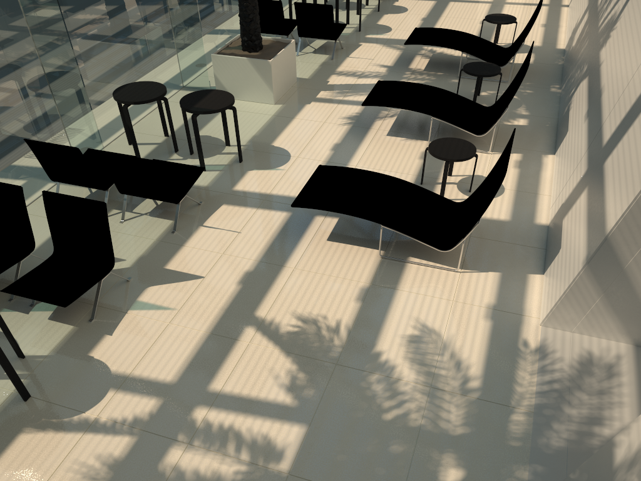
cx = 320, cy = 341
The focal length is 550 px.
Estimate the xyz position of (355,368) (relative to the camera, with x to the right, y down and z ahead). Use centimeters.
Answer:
(30, 23, 468)

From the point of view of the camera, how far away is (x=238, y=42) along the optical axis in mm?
8791

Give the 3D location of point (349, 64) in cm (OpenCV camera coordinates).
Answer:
(52, -494, 973)

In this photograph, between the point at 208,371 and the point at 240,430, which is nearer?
the point at 240,430

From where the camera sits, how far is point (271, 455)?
13.4 ft

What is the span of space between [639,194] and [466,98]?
547 centimetres

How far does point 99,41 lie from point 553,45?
812 centimetres

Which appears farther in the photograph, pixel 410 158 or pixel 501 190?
pixel 410 158

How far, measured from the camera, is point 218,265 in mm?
5709

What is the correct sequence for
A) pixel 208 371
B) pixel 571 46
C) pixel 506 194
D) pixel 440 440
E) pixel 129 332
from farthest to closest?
pixel 571 46 → pixel 506 194 → pixel 129 332 → pixel 208 371 → pixel 440 440

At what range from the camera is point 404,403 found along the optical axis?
14.5 ft

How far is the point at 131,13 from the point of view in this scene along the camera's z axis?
753cm

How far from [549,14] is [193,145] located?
29.0ft

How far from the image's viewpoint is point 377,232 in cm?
609

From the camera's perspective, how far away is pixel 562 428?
13.8 feet

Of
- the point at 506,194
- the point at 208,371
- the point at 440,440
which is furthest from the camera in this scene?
the point at 506,194

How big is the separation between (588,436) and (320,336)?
2326 mm

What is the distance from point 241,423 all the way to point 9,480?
1.71 meters

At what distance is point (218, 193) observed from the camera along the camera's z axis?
672 cm

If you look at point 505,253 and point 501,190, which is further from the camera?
point 501,190

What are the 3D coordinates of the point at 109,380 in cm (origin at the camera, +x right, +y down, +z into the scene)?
(-178, 32, 462)

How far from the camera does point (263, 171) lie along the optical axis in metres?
7.08

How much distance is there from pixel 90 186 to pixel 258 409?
366cm
